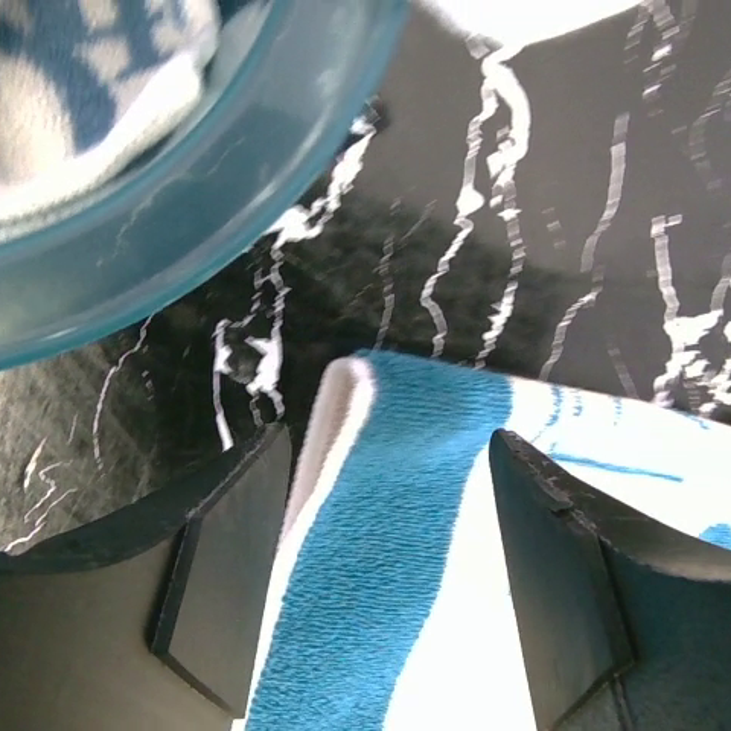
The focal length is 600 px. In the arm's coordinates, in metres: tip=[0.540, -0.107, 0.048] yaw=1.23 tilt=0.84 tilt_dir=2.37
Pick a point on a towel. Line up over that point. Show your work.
Towel: pixel (37, 98)
Going straight down, the gripper lands at: (361, 433)
Gap right in the picture ≈ -0.072 m
Gap up in the picture ≈ 0.072 m
Picture right, in the arm's axes = (cos(yaw), sin(yaw)) = (cos(1.23), sin(1.23)) = (0.334, 0.942)
Picture up, in the arm's axes = (-sin(yaw), cos(yaw)) = (-0.942, 0.334)
Move = gap right · picture right + gap up · picture up = -0.072 · (0.334, 0.942) + 0.072 · (-0.942, 0.334) = (-0.092, -0.044) m
Target = tip + move = (0.540, -0.107) + (-0.092, -0.044) = (0.448, -0.151) m
Length of the move = √((-0.092)² + (-0.044)²) = 0.102 m
Lined up already (within 0.02 m)? 0.102 ≥ 0.02, so no
